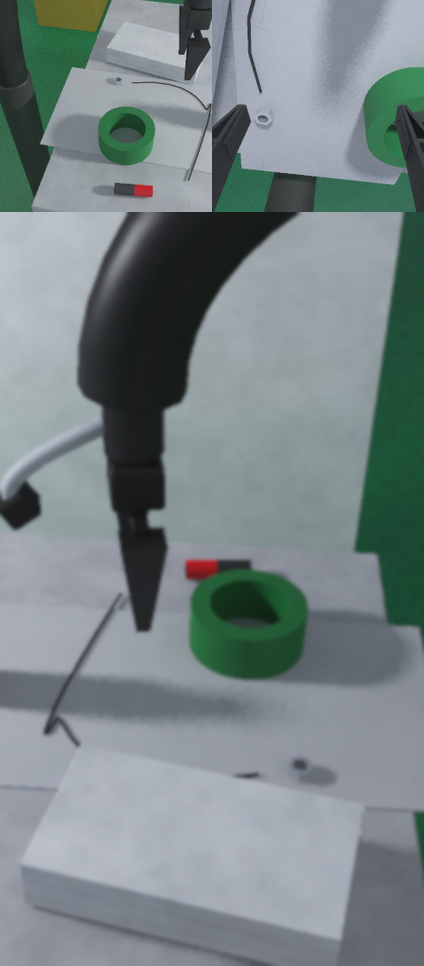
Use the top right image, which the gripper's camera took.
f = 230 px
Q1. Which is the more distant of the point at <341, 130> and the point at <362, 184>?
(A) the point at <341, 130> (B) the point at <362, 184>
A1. (B)

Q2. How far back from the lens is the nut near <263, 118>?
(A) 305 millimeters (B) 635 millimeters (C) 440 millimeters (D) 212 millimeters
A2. (A)

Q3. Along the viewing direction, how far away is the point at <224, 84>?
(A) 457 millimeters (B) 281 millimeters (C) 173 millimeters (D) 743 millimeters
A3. (B)

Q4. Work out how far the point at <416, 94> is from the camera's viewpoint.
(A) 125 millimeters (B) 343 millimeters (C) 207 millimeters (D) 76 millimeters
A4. (C)

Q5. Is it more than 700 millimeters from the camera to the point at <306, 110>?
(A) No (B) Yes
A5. (A)

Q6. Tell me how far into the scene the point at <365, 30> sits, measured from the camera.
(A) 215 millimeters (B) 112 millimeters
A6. (A)

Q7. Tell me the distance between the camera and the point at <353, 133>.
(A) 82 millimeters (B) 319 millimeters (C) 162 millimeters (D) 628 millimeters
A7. (B)

